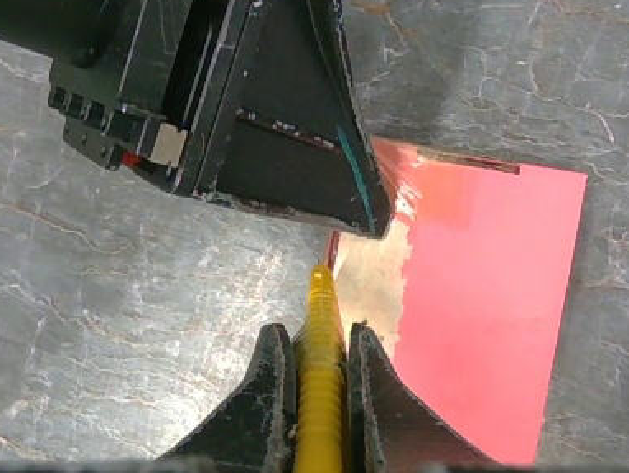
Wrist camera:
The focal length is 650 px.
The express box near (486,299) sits 0.213 metres from the camera.
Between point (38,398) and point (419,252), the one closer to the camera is point (419,252).
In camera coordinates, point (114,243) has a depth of 0.266 metres.
